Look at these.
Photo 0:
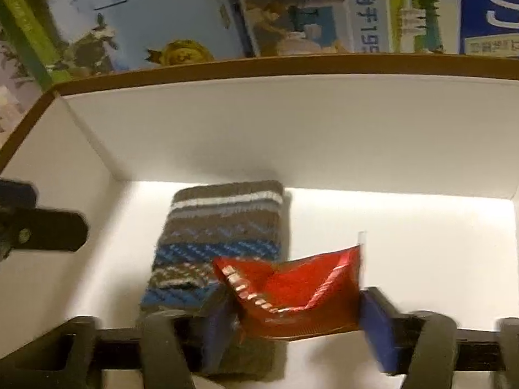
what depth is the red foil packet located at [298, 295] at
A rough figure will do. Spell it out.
Thirteen centimetres
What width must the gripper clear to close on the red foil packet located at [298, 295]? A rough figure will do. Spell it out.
Three centimetres
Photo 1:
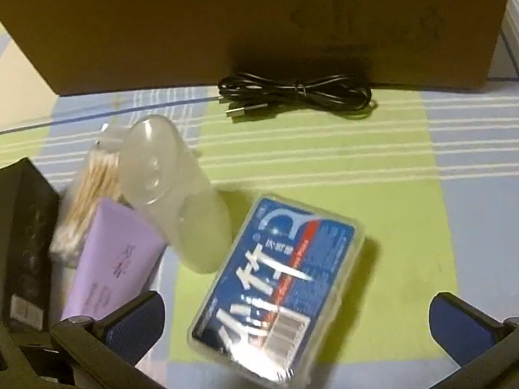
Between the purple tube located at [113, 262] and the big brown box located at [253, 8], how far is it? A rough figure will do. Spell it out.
Sixteen centimetres
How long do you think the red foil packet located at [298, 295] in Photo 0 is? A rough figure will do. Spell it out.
Four centimetres
